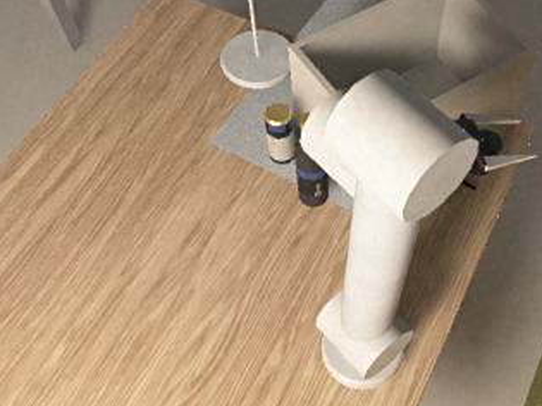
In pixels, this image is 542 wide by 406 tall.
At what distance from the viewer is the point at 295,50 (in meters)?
1.251

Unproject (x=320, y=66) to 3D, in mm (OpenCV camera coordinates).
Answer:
(101, -264, 1327)

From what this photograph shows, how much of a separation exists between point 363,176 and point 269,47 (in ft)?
3.024

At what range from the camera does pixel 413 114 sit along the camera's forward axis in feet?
2.129

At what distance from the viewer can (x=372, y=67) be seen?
4.655 feet

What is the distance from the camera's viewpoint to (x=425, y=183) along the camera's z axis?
25.33 inches

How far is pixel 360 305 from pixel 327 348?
236 millimetres

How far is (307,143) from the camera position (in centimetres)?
89.9

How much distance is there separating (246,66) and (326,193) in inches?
14.92

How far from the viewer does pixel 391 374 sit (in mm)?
1102

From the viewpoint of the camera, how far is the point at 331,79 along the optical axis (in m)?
1.376

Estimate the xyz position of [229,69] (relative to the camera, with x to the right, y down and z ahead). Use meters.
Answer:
(-0.083, -0.287, 1.512)

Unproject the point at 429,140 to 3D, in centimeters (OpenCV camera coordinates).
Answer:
(15.1, -6.0, 63.1)

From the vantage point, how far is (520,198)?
6.624ft

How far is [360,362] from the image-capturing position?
1024 mm
